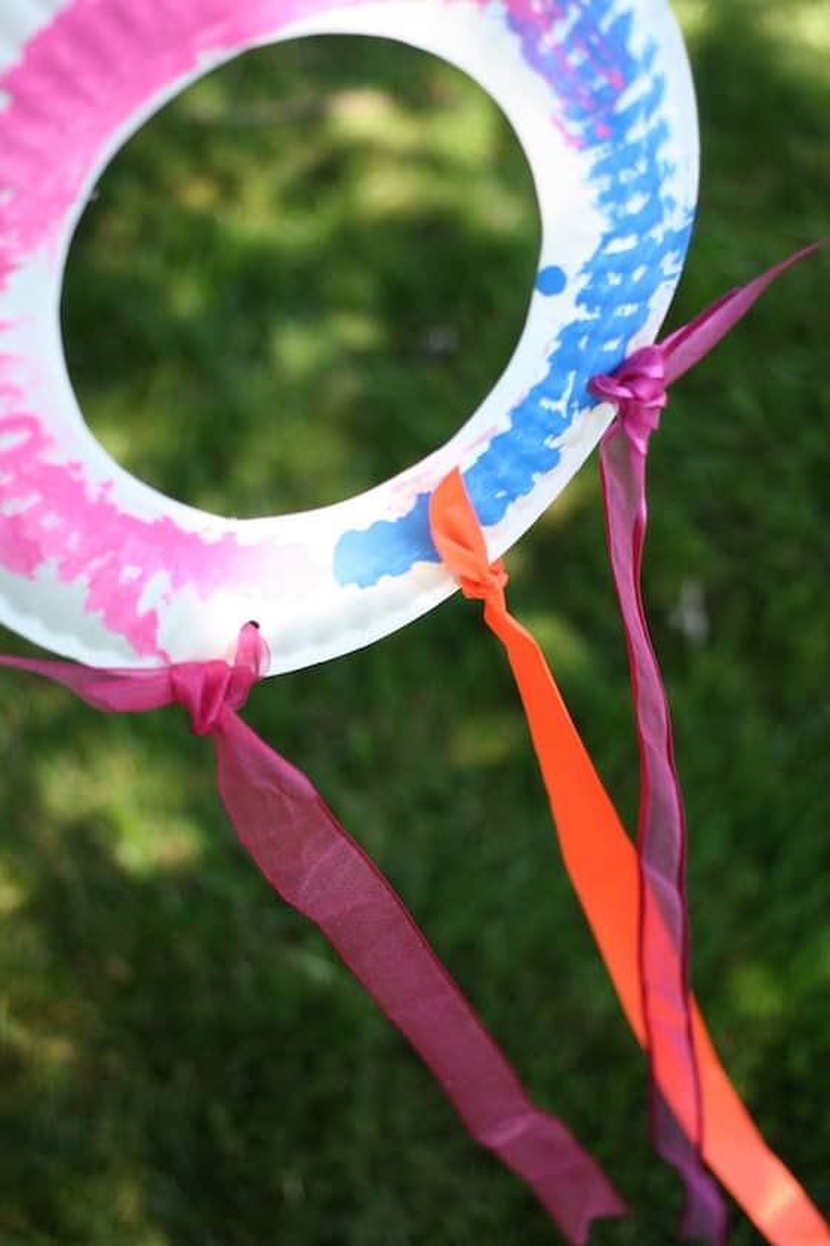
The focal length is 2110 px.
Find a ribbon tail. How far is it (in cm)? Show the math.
Pixel: (660, 859)
Edges: (618, 432), (695, 1233)
Span in the image = sqrt((695 - 618)**2 + (1233 - 432)**2) = 805 px
Real span ~ 20.7 cm
Distance from the camera = focal length * real span / span in the image = 2110 * 20.7 / 805 = 54.3 cm
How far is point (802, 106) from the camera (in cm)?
78.1
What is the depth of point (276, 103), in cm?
79.0
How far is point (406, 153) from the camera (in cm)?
77.3
